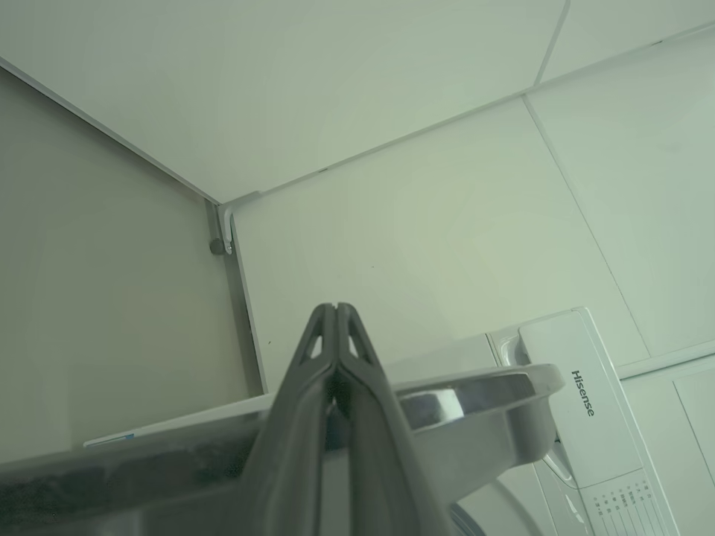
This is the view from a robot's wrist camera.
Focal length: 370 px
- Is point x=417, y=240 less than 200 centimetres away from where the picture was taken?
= Yes.
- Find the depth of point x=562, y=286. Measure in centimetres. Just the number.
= 89.0
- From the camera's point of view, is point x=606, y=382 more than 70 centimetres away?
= No.
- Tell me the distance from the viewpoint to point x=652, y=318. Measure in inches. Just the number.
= 33.0
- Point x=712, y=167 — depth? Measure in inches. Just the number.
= 33.8
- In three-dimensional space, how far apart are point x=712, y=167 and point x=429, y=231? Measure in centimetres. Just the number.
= 65.8
